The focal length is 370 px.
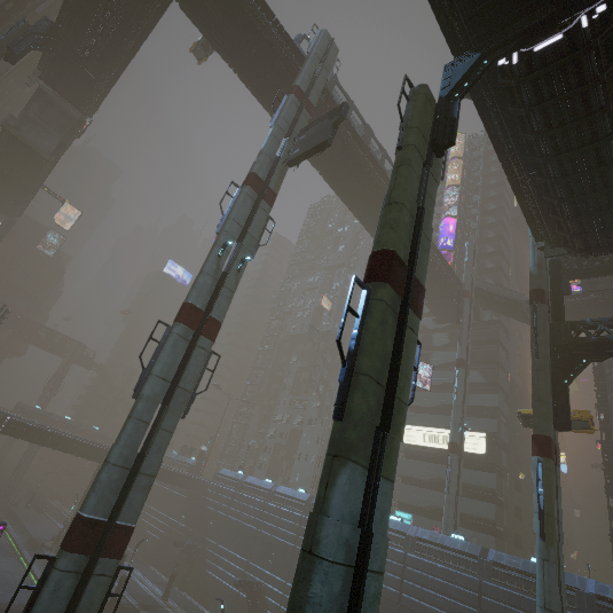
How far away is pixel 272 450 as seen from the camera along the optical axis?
66705 mm

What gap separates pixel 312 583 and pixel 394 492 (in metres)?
45.4

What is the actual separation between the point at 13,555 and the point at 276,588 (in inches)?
1184

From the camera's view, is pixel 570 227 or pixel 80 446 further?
pixel 80 446

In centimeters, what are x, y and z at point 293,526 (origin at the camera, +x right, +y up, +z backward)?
(-142, -2355, -3968)

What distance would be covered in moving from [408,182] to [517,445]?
4836 centimetres

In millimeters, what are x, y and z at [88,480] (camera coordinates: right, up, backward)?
(-44998, -35901, -74502)

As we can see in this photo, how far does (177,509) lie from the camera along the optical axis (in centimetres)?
5318

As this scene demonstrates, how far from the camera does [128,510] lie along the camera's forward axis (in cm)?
1389

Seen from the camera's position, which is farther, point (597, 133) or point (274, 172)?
point (274, 172)

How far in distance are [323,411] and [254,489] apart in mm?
20381

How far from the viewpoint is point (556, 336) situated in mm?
22386

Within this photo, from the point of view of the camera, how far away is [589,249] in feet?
63.9

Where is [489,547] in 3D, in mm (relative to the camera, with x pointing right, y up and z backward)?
(18340, -24153, -38050)

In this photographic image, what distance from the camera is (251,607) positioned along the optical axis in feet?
122

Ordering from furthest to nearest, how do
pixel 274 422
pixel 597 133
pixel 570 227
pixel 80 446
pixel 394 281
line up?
1. pixel 274 422
2. pixel 80 446
3. pixel 570 227
4. pixel 597 133
5. pixel 394 281

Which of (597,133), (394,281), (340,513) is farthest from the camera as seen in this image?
(597,133)

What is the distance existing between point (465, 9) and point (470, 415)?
44459 millimetres

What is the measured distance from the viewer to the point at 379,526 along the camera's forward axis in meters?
8.02

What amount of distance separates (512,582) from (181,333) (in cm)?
2962

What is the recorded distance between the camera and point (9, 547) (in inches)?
1666

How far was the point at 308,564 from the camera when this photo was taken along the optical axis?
6.79 m

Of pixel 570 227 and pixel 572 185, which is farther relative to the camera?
pixel 570 227
